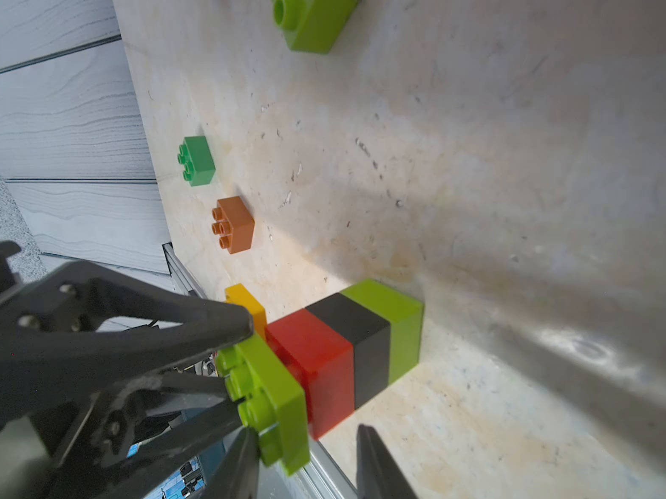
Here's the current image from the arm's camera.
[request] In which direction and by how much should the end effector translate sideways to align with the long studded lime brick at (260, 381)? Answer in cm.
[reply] 1.6 cm to the left.
